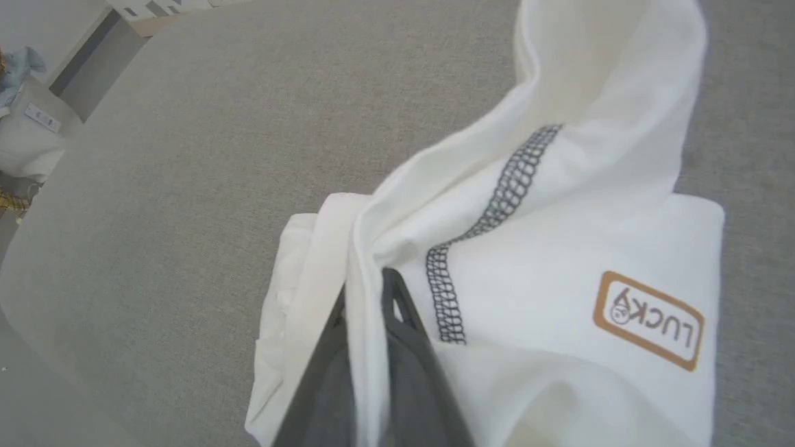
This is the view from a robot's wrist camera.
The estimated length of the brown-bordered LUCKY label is 0.043 m.
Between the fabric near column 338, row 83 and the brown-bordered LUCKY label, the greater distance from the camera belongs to the fabric.
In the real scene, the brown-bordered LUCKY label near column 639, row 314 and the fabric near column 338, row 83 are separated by 0.242 m, point to point.
